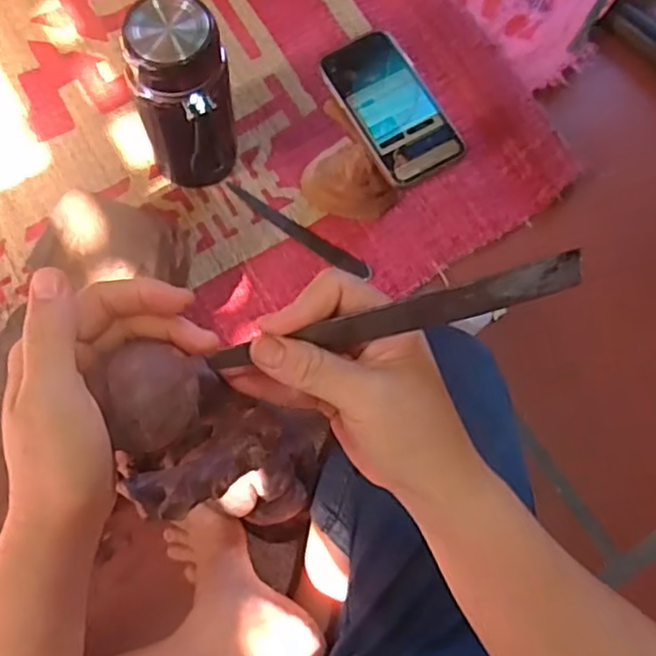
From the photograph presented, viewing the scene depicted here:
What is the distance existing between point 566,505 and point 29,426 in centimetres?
56.9

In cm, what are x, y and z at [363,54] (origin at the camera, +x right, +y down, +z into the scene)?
(3.2, -25.0, 61.1)

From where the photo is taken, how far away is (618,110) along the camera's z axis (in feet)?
2.672

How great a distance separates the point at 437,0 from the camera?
2.711 feet

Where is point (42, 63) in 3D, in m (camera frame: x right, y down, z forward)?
(-0.348, -0.322, 0.791)

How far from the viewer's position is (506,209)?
771mm

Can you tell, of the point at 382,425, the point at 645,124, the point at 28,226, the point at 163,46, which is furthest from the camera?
the point at 645,124

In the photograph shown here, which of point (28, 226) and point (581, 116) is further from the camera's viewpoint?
point (581, 116)

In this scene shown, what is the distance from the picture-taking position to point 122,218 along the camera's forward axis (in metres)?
0.646

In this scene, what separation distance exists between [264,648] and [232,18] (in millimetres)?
707

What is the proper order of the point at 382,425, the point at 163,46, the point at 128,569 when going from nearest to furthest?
the point at 382,425 → the point at 163,46 → the point at 128,569

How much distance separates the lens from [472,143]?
0.793 meters

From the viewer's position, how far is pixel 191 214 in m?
0.756

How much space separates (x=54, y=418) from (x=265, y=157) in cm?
56.9

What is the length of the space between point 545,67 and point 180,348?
0.681 meters

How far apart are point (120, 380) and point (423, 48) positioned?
0.679 metres

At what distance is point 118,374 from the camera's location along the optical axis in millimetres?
288

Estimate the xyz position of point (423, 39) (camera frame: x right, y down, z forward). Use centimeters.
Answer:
(11.6, -35.4, 82.3)

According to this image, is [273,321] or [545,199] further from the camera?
[545,199]

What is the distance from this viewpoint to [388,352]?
1.022 ft

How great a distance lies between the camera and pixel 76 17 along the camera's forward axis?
808 millimetres

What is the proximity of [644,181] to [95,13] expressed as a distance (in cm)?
69.8

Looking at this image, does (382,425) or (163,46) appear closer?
(382,425)
